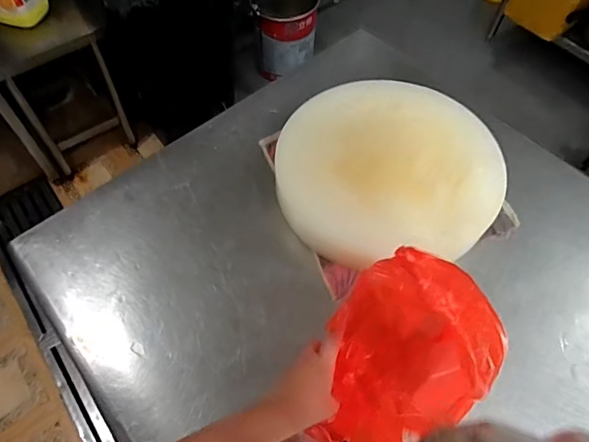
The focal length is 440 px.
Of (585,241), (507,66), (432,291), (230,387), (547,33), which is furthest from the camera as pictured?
(507,66)

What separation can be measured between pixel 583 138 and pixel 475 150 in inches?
60.21

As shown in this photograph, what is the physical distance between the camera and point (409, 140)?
760mm

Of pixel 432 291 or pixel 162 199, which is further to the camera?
pixel 162 199

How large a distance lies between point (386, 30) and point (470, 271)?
1902 millimetres

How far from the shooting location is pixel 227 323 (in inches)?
25.73

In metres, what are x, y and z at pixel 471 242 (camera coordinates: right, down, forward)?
(0.272, 0.035, 0.710)

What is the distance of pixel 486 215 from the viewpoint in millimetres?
702

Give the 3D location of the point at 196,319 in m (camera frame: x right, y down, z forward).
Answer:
(-0.152, 0.151, 0.659)

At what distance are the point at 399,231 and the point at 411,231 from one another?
18mm

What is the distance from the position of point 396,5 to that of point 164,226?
2166 mm

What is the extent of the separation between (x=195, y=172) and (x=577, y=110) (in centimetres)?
183.0

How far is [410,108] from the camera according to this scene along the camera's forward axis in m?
0.785

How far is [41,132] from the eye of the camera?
1.543m

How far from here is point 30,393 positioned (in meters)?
1.305

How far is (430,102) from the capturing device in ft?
2.599

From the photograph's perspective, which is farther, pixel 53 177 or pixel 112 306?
pixel 53 177

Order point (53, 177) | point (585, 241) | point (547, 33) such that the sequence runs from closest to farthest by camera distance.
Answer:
point (585, 241) < point (53, 177) < point (547, 33)

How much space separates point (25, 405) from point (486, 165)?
1.428 meters

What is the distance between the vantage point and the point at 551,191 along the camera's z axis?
2.656 feet

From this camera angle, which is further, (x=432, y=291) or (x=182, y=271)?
(x=182, y=271)

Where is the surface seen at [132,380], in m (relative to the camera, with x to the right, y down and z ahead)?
(-0.236, 0.232, 0.614)

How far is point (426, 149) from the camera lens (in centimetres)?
75.3
